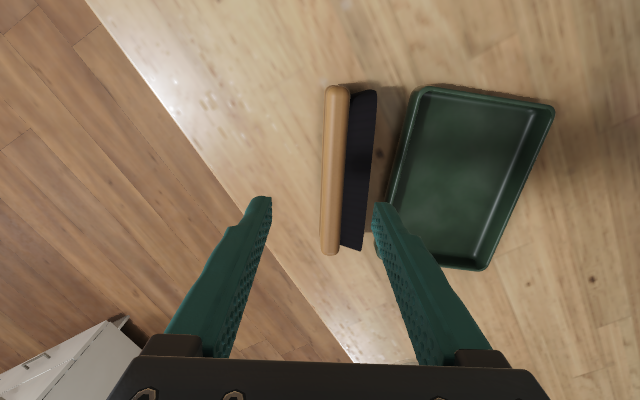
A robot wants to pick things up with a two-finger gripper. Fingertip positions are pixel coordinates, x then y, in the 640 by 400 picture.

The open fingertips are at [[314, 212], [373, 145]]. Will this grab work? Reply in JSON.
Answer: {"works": false, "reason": "finger_hits_object"}

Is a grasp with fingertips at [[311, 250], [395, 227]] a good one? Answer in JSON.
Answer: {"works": false, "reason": "off_balance"}

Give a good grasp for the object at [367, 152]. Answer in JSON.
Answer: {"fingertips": [[311, 169], [376, 171]]}

